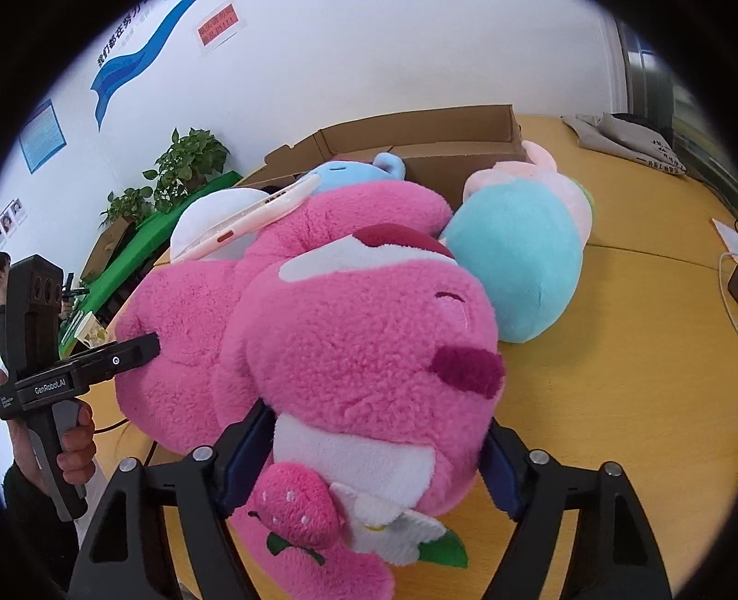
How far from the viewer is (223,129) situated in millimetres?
994

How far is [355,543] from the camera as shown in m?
0.068

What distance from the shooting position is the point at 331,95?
2.650 ft

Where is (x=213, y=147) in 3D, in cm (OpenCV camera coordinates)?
(-74.2, -81.1, 101.4)

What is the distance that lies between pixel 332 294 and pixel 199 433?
0.115 m

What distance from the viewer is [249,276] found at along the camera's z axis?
0.150 meters

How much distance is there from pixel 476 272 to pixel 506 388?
0.085 meters

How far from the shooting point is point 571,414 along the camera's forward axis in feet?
0.463

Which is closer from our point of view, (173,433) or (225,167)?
(173,433)

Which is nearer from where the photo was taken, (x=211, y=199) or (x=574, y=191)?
(x=574, y=191)

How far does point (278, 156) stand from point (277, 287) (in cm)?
50.7

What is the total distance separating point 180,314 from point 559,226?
225 millimetres

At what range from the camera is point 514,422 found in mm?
152

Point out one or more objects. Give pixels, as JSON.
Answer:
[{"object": "grey bag", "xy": [632, 143]}]

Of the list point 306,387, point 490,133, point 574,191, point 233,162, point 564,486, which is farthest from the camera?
point 233,162

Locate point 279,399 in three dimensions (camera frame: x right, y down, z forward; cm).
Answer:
(-3.0, 2.6, 8.7)

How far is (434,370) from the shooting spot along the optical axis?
81 mm

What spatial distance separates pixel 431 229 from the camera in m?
0.161
